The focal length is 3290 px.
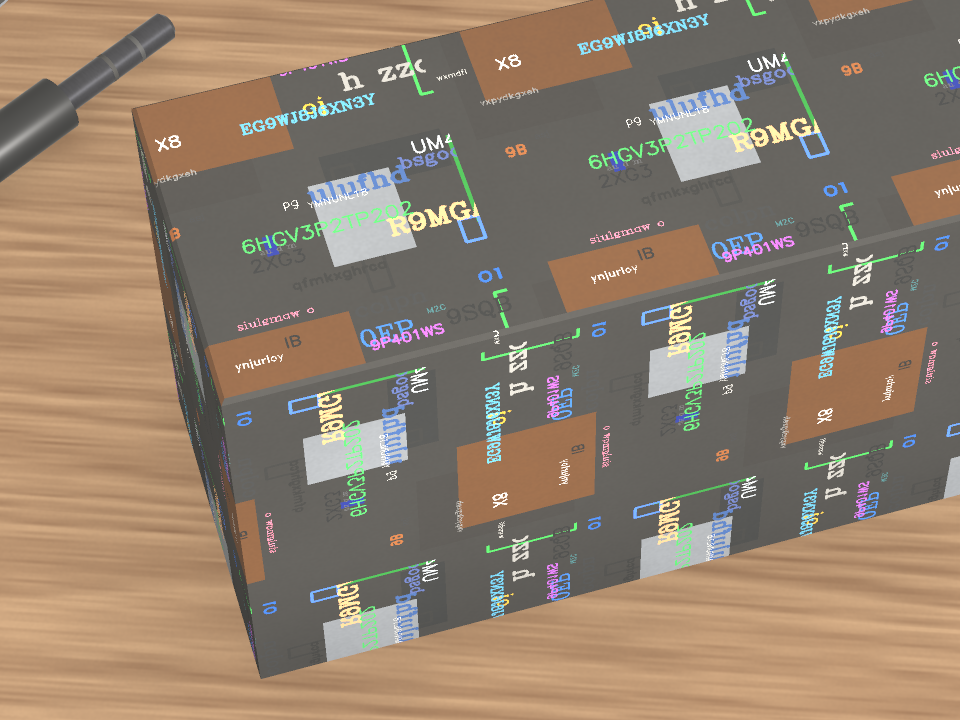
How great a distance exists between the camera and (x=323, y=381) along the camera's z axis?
1.761 feet

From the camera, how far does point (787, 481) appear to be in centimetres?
60.6

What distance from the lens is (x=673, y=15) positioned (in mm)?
579

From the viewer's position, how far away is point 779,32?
0.576m

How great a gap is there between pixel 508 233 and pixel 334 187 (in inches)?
1.23

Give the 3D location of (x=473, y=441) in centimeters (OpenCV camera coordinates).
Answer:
(-0.1, 1.4, 56.4)

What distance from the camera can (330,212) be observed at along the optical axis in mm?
555

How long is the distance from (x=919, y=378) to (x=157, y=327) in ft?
0.516

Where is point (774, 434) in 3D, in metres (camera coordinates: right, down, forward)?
(0.053, 0.013, 0.591)

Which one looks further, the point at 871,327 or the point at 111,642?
the point at 111,642

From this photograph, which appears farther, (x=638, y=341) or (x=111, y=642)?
(x=111, y=642)

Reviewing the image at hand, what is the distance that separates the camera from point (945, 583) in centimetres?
61.8

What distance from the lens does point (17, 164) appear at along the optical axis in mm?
672

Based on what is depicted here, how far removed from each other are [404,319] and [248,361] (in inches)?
1.05

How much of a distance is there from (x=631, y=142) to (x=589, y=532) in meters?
0.078

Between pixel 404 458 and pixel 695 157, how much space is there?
71 millimetres

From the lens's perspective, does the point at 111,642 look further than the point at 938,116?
Yes

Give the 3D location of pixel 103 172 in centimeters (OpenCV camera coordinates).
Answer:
(-7.7, -3.9, 67.8)

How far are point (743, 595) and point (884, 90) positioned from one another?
105 millimetres

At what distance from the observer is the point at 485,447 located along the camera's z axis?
0.567m

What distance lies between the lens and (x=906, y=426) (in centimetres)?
60.2
